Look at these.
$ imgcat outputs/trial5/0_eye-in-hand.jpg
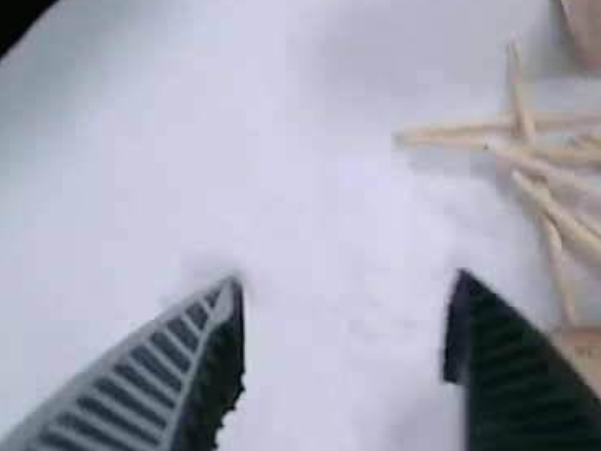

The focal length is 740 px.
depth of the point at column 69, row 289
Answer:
Around 44.6 centimetres
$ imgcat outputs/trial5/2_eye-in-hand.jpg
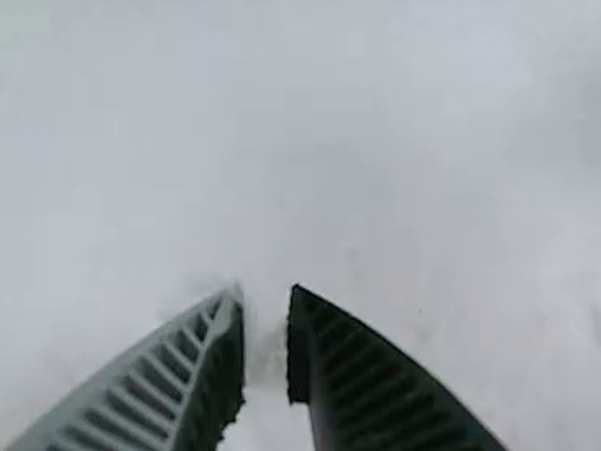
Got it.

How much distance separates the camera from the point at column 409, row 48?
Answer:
Around 33.5 centimetres
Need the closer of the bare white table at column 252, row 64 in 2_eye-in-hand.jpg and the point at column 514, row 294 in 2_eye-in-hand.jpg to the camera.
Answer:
The point at column 514, row 294 in 2_eye-in-hand.jpg
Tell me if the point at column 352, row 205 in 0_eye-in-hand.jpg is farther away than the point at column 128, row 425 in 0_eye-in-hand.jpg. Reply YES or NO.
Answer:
YES
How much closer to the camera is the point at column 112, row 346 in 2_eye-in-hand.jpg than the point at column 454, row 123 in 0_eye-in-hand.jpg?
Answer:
10.9 centimetres
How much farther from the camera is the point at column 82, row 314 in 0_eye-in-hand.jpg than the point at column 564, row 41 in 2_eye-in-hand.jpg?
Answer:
11.3 centimetres
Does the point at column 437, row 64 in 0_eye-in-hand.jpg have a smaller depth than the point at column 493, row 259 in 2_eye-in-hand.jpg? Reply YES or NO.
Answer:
NO
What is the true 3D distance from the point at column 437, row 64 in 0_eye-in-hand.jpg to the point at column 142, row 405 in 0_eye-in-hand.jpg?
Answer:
Around 30.0 centimetres
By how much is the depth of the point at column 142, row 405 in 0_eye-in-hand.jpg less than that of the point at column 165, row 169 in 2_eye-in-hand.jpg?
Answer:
19.8 centimetres
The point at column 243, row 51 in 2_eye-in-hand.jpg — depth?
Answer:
Around 34.9 centimetres
